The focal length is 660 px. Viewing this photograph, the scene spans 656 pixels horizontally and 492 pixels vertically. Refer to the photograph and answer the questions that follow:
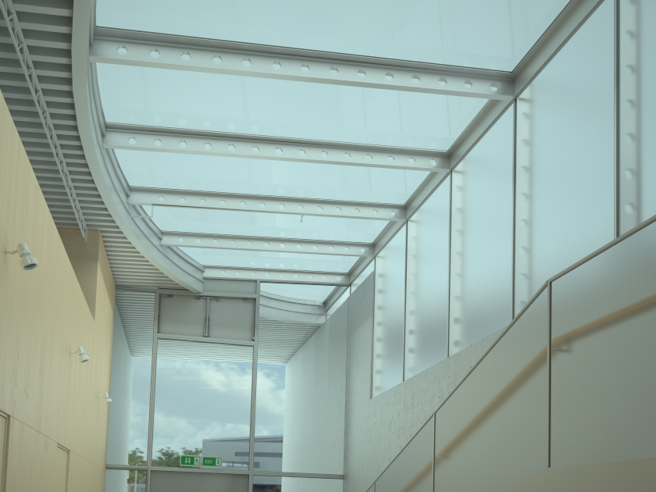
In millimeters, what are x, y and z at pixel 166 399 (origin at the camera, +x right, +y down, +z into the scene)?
(-3152, 2867, 12695)

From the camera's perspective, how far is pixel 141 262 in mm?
12034

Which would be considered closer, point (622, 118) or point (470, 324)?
point (622, 118)

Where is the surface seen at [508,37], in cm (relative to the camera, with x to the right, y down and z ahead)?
(179, -195, 766)

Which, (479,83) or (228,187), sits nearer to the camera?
(479,83)

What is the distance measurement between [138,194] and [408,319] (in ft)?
14.6

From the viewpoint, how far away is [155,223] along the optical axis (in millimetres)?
11730

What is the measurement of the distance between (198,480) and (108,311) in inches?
141

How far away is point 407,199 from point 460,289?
269 cm

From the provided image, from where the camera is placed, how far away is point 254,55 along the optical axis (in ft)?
25.1

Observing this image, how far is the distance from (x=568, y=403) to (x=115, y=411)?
35.4 feet

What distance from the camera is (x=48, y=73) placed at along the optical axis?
6958mm

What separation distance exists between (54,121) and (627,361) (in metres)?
6.60

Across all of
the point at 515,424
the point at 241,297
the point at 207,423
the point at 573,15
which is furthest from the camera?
the point at 241,297

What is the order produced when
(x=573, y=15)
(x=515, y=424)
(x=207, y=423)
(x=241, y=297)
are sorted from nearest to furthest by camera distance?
1. (x=515, y=424)
2. (x=573, y=15)
3. (x=207, y=423)
4. (x=241, y=297)

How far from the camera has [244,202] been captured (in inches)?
426

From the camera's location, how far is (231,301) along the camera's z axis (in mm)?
13782

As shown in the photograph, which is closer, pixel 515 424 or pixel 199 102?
pixel 515 424

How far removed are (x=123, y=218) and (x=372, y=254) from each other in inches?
185

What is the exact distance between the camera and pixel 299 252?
41.4 ft

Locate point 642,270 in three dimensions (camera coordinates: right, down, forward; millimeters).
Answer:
(1343, 110, 2989)

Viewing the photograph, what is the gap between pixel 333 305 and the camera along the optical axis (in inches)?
559

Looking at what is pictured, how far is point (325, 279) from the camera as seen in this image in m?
14.8
